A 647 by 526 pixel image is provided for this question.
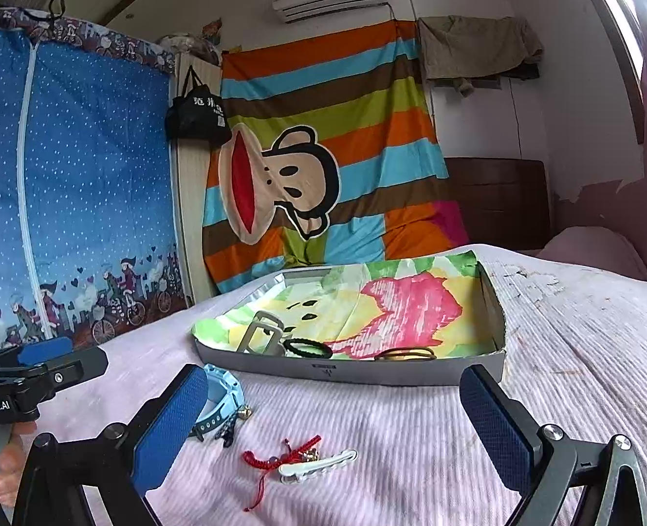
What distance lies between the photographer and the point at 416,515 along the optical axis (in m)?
0.118

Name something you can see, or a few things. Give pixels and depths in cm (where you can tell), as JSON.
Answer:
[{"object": "blue watch", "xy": [224, 399], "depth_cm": 23.8}, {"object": "white hair clip", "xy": [317, 464], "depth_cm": 17.3}, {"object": "gold bangle", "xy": [405, 354]}, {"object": "black hair tie", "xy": [306, 348]}, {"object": "shallow grey tray", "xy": [353, 372], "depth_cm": 25.4}, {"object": "red cord bracelet", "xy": [279, 457]}]

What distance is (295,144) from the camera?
5.296 feet

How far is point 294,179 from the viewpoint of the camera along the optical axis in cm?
158.0

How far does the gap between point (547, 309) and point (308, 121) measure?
1.636 m

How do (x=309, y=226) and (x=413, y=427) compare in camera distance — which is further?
(x=309, y=226)

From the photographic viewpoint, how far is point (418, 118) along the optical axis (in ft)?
4.790

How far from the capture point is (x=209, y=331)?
36.6 centimetres

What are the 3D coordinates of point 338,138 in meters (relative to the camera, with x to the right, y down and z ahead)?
(0.082, -0.707, 1.588)

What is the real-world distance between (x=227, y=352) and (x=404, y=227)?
117.6 centimetres

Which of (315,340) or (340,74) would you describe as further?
(340,74)

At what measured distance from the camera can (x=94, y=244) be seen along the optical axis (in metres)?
0.818

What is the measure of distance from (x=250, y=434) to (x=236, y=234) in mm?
1334

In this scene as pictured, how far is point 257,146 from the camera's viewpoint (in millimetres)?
1564

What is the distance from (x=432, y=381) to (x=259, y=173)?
147.5 centimetres

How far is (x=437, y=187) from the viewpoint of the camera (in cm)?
143.4

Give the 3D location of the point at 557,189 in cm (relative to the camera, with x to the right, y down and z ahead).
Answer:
(130.6, -43.9, 126.9)
